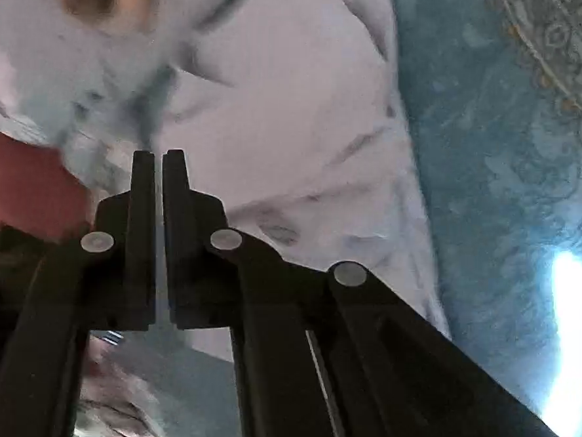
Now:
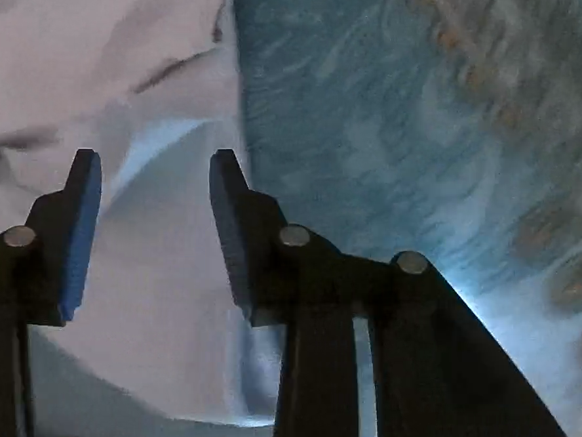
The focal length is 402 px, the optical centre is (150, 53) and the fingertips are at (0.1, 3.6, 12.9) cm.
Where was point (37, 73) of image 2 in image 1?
[253, 159]
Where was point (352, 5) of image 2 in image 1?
[478, 68]
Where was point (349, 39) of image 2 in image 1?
[479, 95]
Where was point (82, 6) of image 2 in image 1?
[281, 100]
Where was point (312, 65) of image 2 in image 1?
[458, 119]
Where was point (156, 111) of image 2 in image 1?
[356, 174]
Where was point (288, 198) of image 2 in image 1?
[453, 219]
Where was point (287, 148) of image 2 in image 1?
[450, 184]
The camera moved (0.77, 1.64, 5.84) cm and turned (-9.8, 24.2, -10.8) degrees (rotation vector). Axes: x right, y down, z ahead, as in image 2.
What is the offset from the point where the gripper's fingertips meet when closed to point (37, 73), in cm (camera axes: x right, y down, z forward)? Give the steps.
In image 1: (253, 159)
Lens distortion: too large to triangulate
Depth by eye ≈ 26.7 cm
Right of the camera ≈ -7.7 cm
Down from the camera ≈ 1.4 cm
From the fingertips = (right, down, depth) - fingertips = (-7.7, 1.4, 26.7) - (0.1, 3.6, 12.9) = (-7.8, -2.2, 13.8) cm
Is that point where the fingertips would close? no
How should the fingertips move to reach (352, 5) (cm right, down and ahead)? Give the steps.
In image 1: (478, 68)
Lens distortion: too large to triangulate
Depth by eye ≈ 12.1 cm
Right of the camera ≈ 6.7 cm
Down from the camera ≈ -1.6 cm
From the fingertips = (right, down, depth) - fingertips = (6.7, -1.6, 12.1) - (0.1, 3.6, 12.9) = (6.6, -5.2, -0.8) cm
Is that point where the fingertips would close? no
